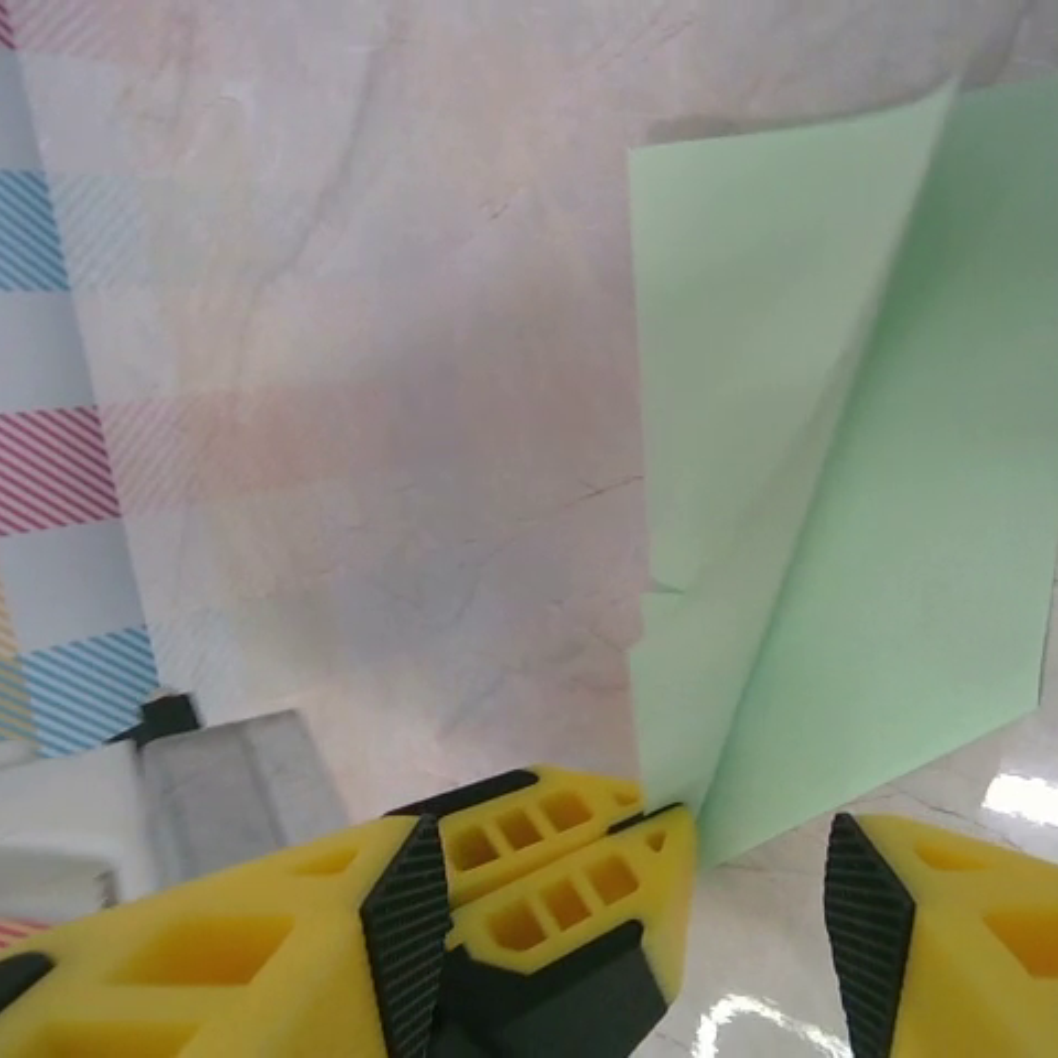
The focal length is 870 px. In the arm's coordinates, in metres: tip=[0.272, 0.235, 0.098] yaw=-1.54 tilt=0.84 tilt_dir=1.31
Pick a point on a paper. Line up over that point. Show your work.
Paper: pixel (858, 446)
Where the gripper would land: (1005, 643)
Gap right in the image: about -0.030 m
Gap up in the image: about 0.032 m
Image right, in the arm's axes = (cos(yaw), sin(yaw)) = (cos(-1.54), sin(-1.54)) = (0.031, -1.000)
Image up, in the arm's axes = (-sin(yaw), cos(yaw)) = (1.000, 0.031)
Move = gap right * image right + gap up * image up = -0.030 * (0.031, -1.000) + 0.032 * (1.000, 0.031) = (0.031, 0.031) m
Goal = tip + move = (0.272, 0.235) + (0.031, 0.031) = (0.303, 0.266) m
Distance to move = sqrt(0.031^2 + 0.031^2) = 0.044 m
Lined up already (within 0.02 m)? 0.044 >= 0.02, so no
